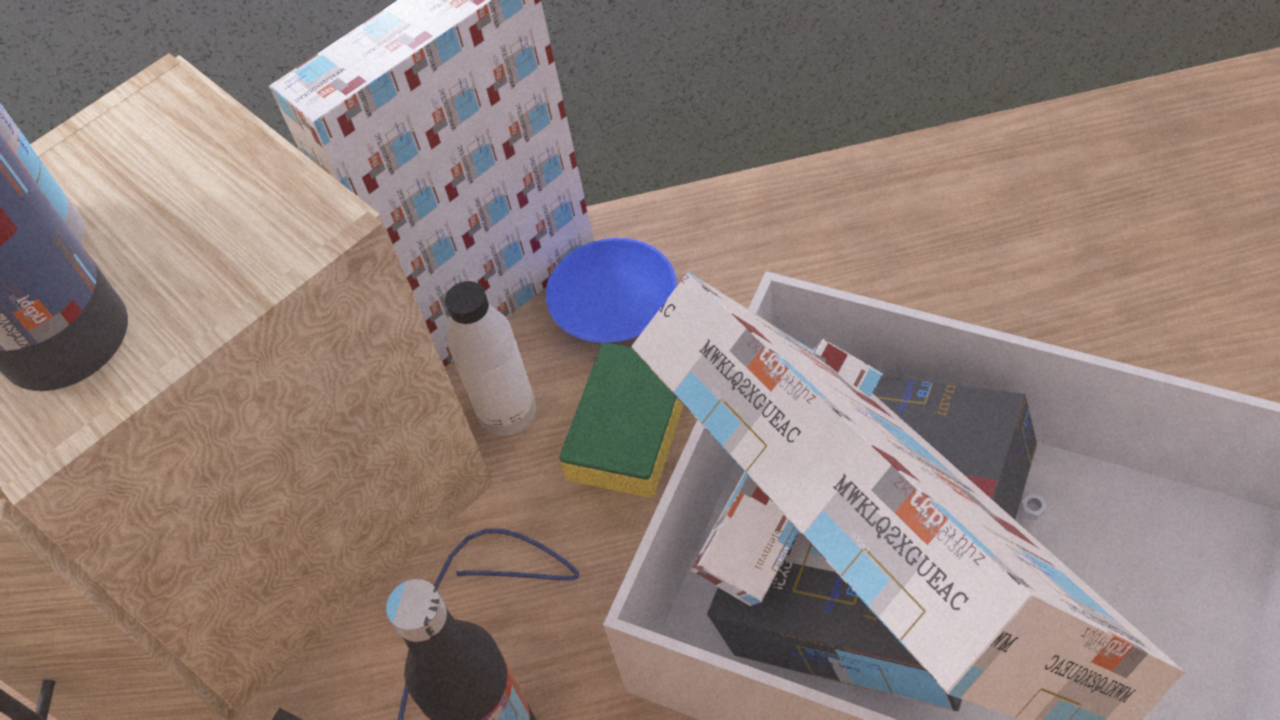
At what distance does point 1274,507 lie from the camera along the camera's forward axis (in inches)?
36.37

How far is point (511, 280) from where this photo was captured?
1082mm

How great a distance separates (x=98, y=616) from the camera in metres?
0.77

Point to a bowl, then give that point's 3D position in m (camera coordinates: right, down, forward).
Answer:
[609,289], at (-0.027, -0.061, 1.109)

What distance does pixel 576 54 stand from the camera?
1.34 m

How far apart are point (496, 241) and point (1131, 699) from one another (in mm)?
590

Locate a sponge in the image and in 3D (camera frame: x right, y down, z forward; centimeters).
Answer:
[621, 425], at (-1.4, 5.1, 99.1)

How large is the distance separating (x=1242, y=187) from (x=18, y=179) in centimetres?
95.2

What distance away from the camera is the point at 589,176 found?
4.871 ft

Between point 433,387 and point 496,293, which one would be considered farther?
point 496,293

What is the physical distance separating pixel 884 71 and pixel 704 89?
210 mm

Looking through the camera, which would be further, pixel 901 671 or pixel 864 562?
pixel 901 671

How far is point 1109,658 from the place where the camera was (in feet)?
2.11

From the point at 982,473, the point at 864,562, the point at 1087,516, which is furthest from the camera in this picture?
the point at 1087,516

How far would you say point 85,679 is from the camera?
0.84 meters

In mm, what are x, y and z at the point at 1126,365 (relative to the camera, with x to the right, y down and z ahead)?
(333, 4, 872)

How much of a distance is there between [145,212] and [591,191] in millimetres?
771

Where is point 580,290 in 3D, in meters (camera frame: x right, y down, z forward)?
(-0.052, -0.061, 1.111)

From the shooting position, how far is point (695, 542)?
3.114 feet
